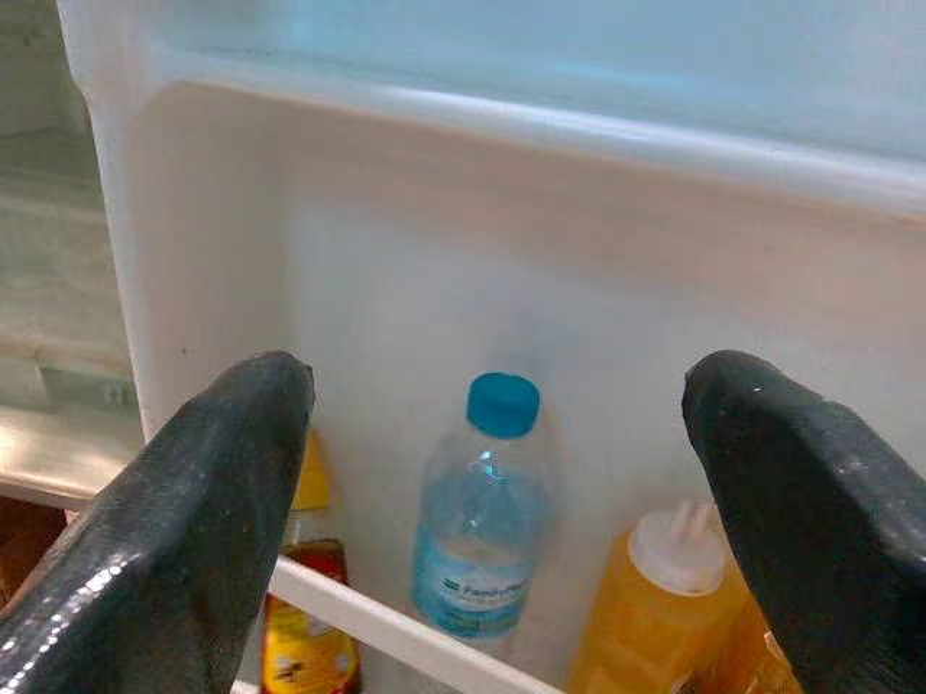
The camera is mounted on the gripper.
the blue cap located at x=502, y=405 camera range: 239 mm
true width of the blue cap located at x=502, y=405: 29 mm
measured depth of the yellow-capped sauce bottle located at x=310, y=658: 302 mm
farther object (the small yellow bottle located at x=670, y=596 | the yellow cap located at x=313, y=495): the yellow cap
